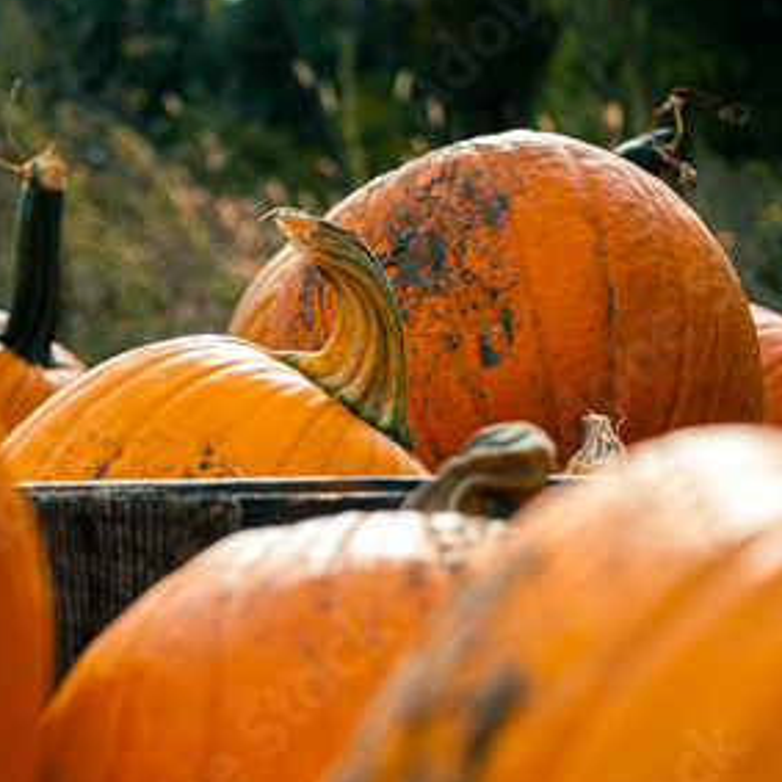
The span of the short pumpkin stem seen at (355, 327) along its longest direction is 0.15 meters.
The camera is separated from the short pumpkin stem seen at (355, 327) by 1.32 meters.
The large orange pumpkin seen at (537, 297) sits 1.46 meters from the camera.
